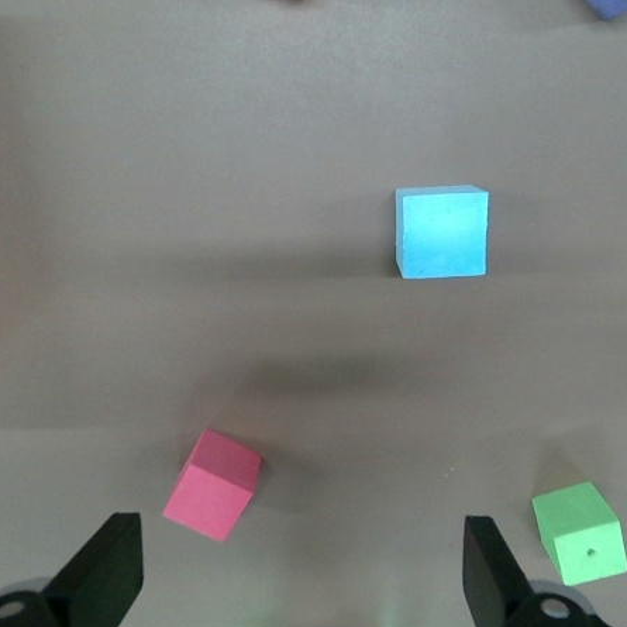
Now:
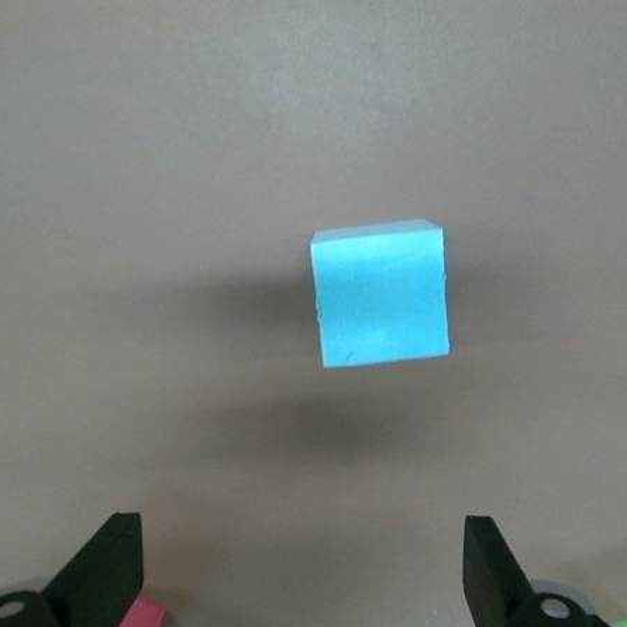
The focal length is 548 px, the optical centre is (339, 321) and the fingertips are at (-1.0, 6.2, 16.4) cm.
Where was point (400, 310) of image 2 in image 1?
[456, 243]
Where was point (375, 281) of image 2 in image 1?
[442, 224]
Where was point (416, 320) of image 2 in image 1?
[466, 251]
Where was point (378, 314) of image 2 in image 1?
[442, 245]
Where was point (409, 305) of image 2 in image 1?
[462, 240]
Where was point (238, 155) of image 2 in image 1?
[347, 133]
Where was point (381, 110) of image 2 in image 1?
[447, 107]
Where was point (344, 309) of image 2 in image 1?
[420, 240]
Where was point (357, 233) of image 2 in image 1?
[429, 191]
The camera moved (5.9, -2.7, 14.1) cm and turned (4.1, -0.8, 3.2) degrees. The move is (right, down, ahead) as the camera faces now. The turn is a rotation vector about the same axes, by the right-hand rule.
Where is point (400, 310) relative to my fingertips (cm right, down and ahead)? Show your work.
In image 1: (456, 243)
Lens distortion: small
With the camera's turn undone = (456, 243) rotated by (-4.1, 0.8, -3.2) degrees = (460, 276)
Parallax in x = 460 - 400 = 60 px
Pixels from centre = 460 - 339 = 121 px
Depth = (focal length · move right - pixels from centre · move ahead) / parallax = (548 · 5.9 - 121 · 14.1) / 60 = (3233.2 - 1706.1) / 60 = 1527.1 / 60 = 25.5 cm
Right of the camera = (x - centre x) · depth / focal length = (400 - 339) · 25.5 / 548 = 2.8 cm
Down from the camera = (y - centre y) · depth / focal length = (310 - 321) · 25.5 / 548 = -0.5 cm
From the fingertips = (right, down, depth) - fingertips = (2.8, -0.5, 25.5) - (-1.0, 6.2, 16.4) = (3.8, -6.7, 9.1) cm
Would the fingertips close on that exact spot? no
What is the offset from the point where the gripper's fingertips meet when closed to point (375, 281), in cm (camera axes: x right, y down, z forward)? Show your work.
In image 1: (442, 224)
Lens distortion: small
With the camera's turn undone = (442, 224) rotated by (-4.1, 0.8, -3.2) degrees = (444, 258)
Parallax in x = 444 - 375 = 69 px
Pixels from centre = 444 - 339 = 105 px
Depth = (focal length · move right - pixels from centre · move ahead) / parallax = (548 · 5.9 - 105 · 14.1) / 69 = (3233.2 - 1480.5) / 69 = 1752.7 / 69 = 25.4 cm
Right of the camera = (x - centre x) · depth / focal length = (375 - 339) · 25.4 / 548 = 1.7 cm
Down from the camera = (y - centre y) · depth / focal length = (281 - 321) · 25.4 / 548 = -1.9 cm
From the fingertips = (right, down, depth) - fingertips = (1.7, -1.9, 25.4) - (-1.0, 6.2, 16.4) = (2.7, -8.1, 9.0) cm
Would the fingertips close on that exact spot? no
